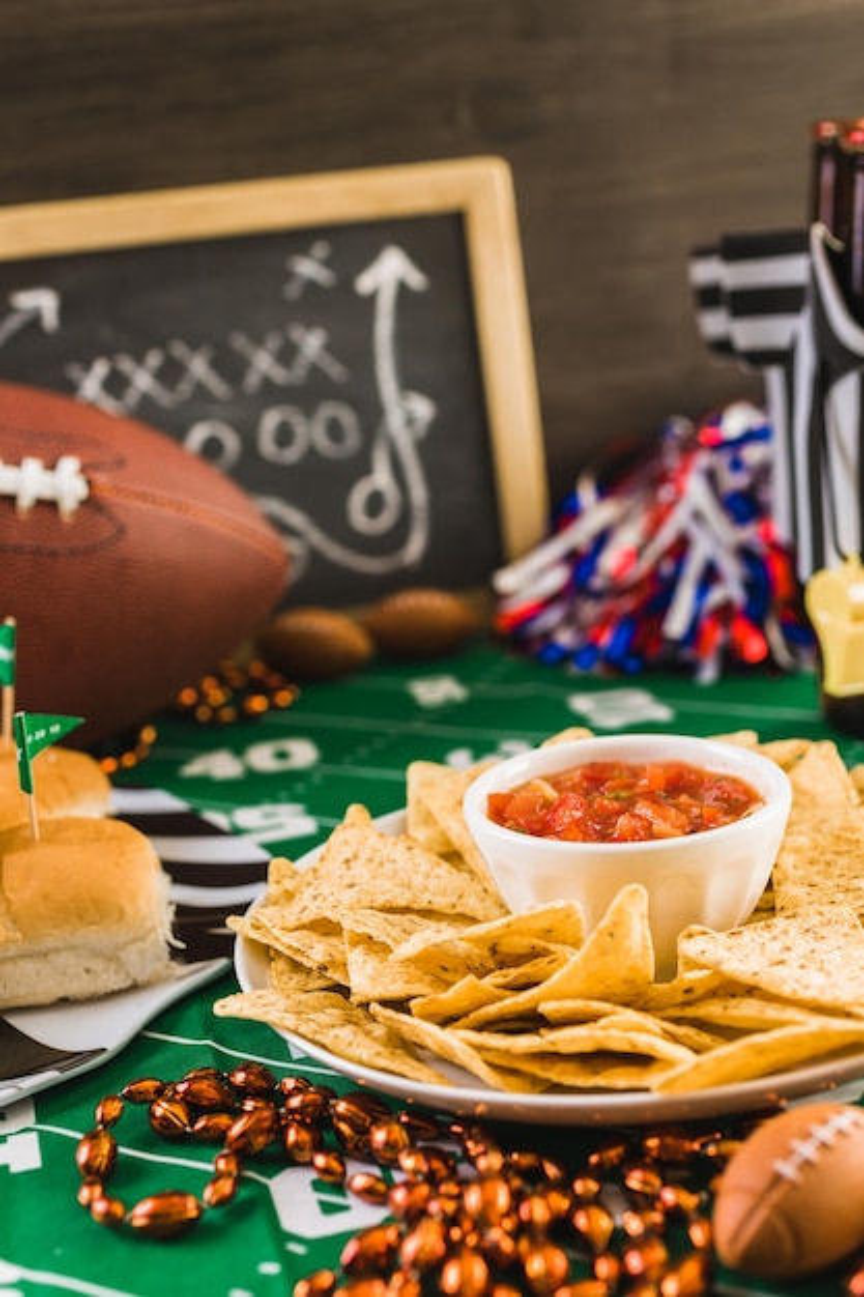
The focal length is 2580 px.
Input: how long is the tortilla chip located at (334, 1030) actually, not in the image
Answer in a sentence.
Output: The estimated length of the tortilla chip located at (334, 1030) is 0.079 m.
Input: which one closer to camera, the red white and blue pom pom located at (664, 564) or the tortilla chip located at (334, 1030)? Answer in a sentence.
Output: Out of the red white and blue pom pom located at (664, 564) and the tortilla chip located at (334, 1030), closest to the camera is the tortilla chip.
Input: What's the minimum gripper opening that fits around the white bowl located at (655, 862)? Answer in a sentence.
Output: The physical width of the white bowl located at (655, 862) comes out to 0.102 m.
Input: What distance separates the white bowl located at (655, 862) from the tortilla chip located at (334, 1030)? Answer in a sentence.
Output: The distance from the white bowl located at (655, 862) to the tortilla chip located at (334, 1030) is 0.121 m.
